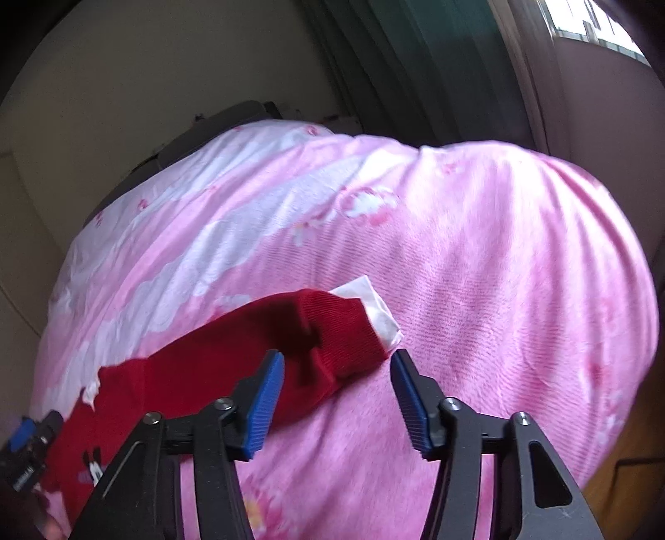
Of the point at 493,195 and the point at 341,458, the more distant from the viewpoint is the point at 493,195.
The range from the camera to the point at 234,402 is seventy-six millimetres.
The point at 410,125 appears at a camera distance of one thousand three hundred twenty-four millimetres.
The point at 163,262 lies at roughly three hundred seventy-seven millimetres from the camera.
